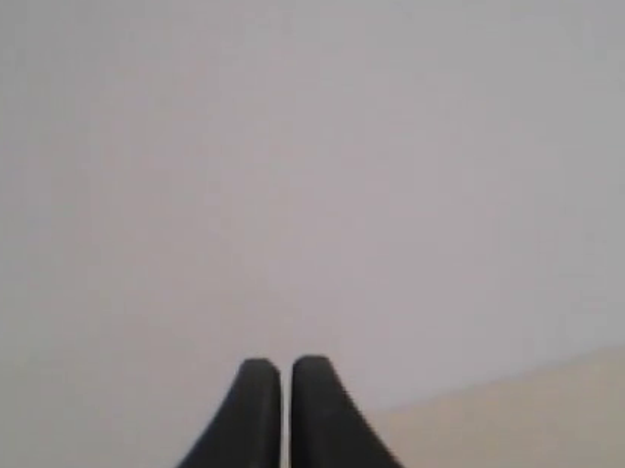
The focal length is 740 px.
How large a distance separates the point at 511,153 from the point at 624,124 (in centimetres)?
9.8

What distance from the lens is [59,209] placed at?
2.208ft

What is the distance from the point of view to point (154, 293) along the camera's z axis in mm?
696

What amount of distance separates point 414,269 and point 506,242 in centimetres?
8.6

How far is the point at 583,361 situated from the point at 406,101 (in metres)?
0.296

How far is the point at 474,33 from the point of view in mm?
633

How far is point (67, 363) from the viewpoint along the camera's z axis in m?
0.716

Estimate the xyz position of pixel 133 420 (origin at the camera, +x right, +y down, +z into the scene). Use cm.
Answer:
(-17.6, 18.3, 73.5)

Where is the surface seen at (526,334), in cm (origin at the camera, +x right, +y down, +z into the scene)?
(20.0, 9.4, 70.9)

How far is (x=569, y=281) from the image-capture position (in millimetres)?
694

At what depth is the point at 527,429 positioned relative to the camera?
0.631 metres

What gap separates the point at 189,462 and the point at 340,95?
58.1cm

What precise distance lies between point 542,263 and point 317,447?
2.085ft

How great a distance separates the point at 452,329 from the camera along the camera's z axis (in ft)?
2.321

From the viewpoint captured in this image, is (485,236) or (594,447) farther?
(485,236)

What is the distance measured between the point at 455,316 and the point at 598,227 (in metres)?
0.150

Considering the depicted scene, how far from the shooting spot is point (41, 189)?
668mm

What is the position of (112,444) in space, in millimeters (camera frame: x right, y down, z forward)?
(-198, 208, 742)

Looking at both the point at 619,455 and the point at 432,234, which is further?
the point at 432,234

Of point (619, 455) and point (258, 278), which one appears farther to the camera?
point (258, 278)

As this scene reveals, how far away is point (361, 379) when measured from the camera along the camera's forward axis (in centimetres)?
72.3
